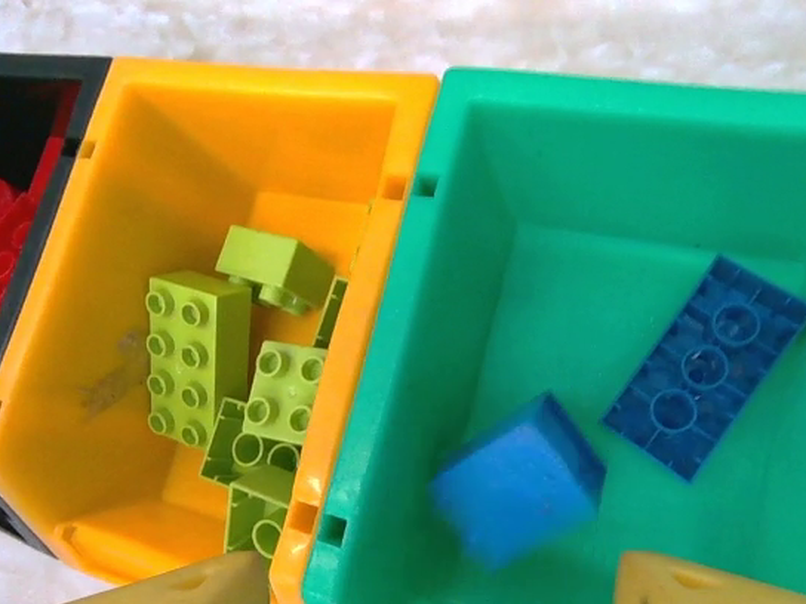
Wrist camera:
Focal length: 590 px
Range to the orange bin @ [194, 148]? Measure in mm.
216 mm
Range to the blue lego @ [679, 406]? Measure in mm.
174 mm
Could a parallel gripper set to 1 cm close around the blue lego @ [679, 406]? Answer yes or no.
no
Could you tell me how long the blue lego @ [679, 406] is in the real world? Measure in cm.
6.1 cm
